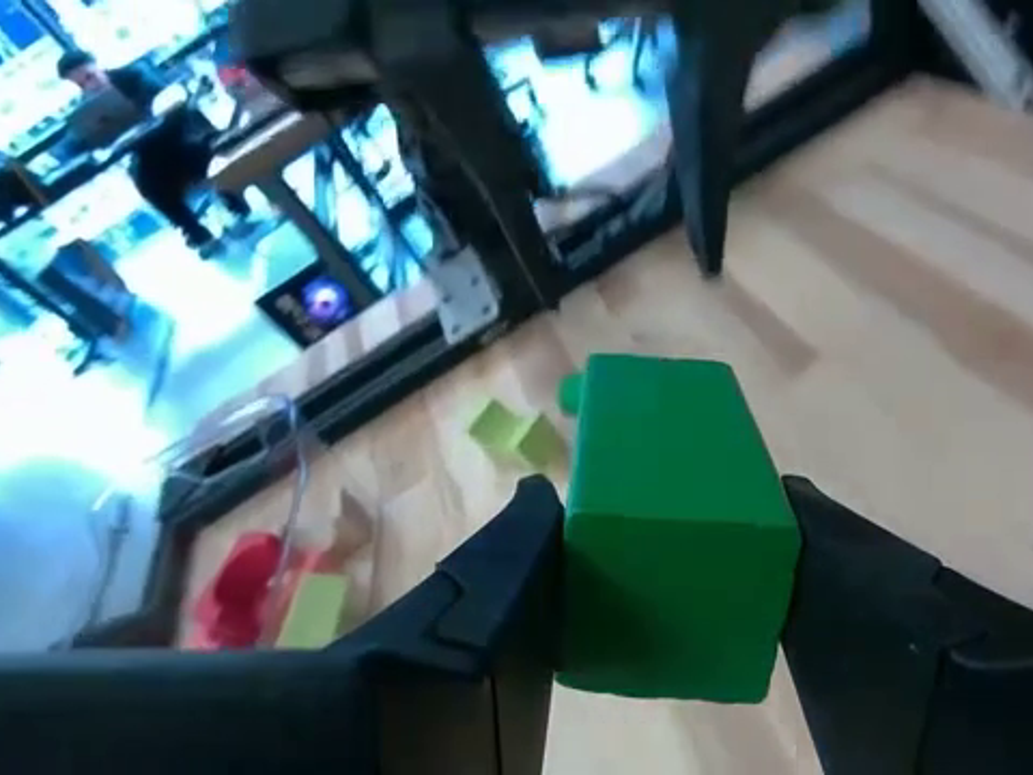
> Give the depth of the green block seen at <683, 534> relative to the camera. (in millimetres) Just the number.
86
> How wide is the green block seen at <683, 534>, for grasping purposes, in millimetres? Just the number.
29
